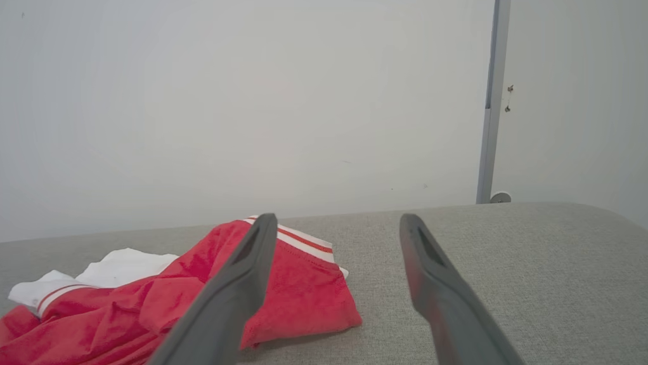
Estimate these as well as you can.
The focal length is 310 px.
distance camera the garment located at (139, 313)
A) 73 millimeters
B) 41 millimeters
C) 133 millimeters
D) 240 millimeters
D) 240 millimeters
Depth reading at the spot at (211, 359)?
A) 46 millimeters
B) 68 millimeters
B) 68 millimeters
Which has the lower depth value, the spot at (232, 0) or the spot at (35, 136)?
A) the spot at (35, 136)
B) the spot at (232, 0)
B) the spot at (232, 0)
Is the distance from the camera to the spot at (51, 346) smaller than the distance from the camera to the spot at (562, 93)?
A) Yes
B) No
A) Yes
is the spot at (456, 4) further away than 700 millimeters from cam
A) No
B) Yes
A) No
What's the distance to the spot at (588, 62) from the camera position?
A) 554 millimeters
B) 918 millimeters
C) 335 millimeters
A) 554 millimeters
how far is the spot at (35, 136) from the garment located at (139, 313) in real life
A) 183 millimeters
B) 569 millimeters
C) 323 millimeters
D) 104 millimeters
B) 569 millimeters
